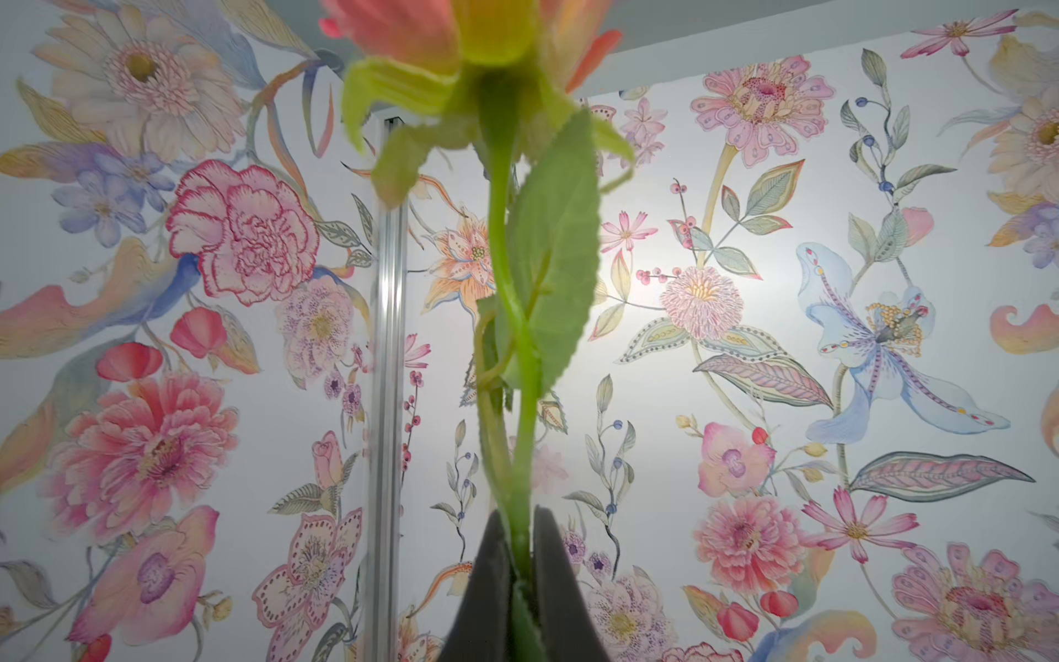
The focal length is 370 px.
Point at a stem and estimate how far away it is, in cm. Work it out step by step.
Location: (729, 150)
Opposite edges: (702, 229), (731, 146)
Apparent span = √((731 - 702)² + (229 - 146)²) = 88 px
Physical span ≈ 11.7 cm
Depth = focal length · physical span / apparent span = 370 · 11.7 / 88 = 49.2 cm
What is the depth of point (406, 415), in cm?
60.6
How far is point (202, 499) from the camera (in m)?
0.352
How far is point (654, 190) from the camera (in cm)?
54.0
